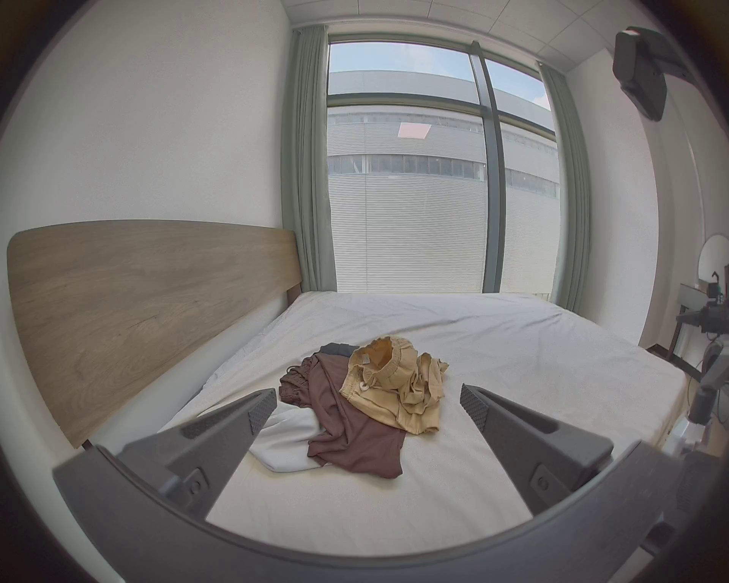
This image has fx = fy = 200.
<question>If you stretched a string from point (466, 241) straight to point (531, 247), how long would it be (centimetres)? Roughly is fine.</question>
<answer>65 centimetres</answer>
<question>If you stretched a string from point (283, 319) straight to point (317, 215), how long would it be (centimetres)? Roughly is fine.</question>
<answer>78 centimetres</answer>
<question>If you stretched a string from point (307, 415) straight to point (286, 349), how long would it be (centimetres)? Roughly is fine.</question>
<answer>38 centimetres</answer>
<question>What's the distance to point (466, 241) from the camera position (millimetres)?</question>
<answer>1534 millimetres, roughly.</answer>
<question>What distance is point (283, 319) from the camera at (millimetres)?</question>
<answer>980 millimetres, roughly.</answer>
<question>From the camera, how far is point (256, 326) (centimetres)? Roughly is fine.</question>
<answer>Its depth is about 91 centimetres.</answer>
